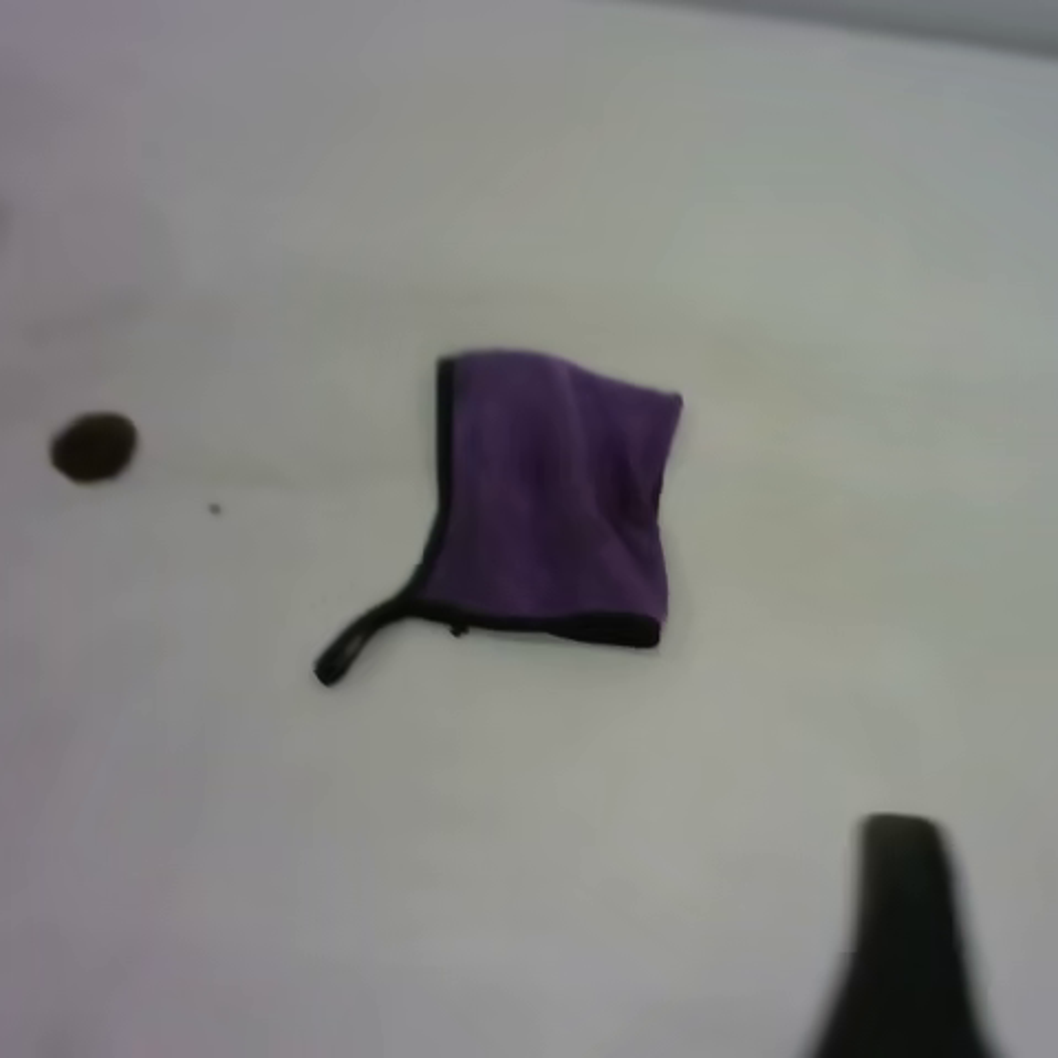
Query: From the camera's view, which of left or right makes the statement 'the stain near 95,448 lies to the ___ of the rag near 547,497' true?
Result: Left
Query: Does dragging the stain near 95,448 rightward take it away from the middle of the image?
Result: No
